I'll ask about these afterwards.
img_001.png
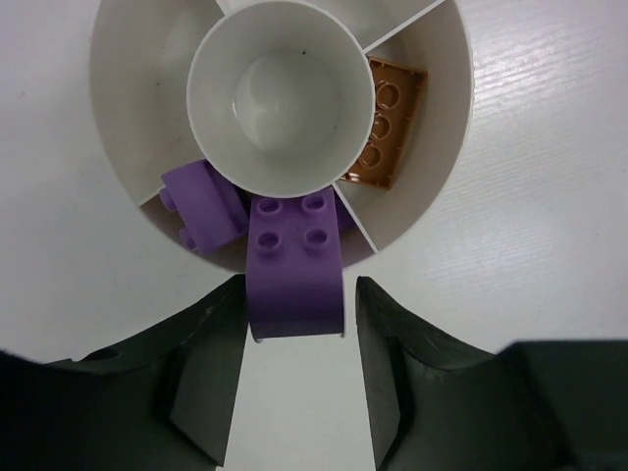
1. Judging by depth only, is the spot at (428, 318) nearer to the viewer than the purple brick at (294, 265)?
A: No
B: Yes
A
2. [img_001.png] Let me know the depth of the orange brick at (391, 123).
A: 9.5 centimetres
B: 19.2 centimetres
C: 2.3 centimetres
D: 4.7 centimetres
B
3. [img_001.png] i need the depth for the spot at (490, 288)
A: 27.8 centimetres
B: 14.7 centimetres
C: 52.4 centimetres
A
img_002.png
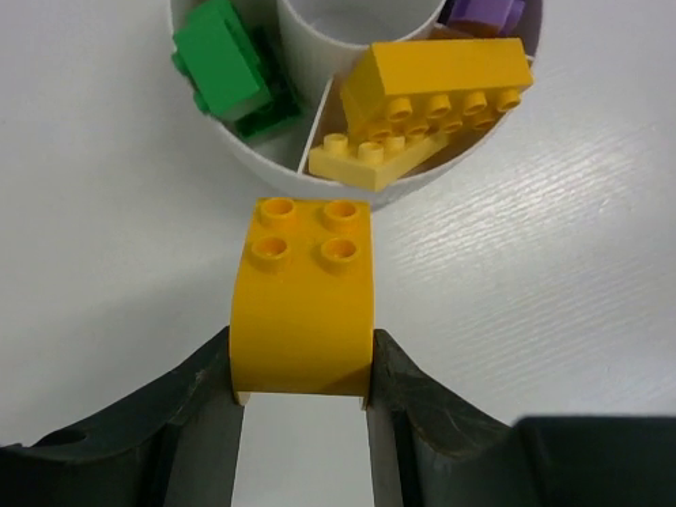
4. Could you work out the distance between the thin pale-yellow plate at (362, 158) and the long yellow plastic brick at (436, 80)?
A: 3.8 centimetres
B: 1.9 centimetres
A
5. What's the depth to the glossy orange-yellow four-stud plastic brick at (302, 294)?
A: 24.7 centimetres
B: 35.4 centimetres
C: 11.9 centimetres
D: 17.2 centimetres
C
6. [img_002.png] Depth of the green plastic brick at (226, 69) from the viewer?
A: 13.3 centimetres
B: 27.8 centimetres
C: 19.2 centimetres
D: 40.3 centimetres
C
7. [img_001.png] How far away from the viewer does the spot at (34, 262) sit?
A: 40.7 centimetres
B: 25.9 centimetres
B
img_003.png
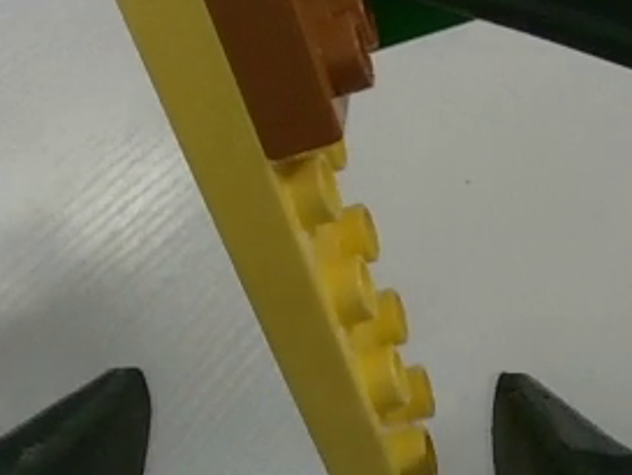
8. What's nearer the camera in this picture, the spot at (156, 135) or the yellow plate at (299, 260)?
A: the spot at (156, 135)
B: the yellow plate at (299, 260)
B
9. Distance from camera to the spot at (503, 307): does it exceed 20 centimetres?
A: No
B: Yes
B
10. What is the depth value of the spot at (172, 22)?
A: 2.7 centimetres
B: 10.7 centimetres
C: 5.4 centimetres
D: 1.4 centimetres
B
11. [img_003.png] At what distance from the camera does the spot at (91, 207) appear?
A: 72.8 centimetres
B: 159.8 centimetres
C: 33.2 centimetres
C
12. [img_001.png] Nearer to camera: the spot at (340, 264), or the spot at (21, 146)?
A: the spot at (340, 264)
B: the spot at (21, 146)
A
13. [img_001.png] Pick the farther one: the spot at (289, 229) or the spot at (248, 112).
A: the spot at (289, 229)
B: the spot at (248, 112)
B
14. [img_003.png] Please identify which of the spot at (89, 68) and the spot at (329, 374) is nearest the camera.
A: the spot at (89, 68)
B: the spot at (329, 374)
B
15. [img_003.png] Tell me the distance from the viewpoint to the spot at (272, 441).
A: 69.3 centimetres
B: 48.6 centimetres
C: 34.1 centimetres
C
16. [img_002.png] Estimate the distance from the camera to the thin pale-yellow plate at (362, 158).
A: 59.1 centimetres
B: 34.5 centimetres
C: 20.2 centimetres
C
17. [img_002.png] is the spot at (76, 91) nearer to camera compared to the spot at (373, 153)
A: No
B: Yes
A
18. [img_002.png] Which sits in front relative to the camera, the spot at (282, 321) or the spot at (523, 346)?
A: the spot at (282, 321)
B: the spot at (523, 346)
A
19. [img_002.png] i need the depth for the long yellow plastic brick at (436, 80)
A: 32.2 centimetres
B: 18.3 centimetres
B
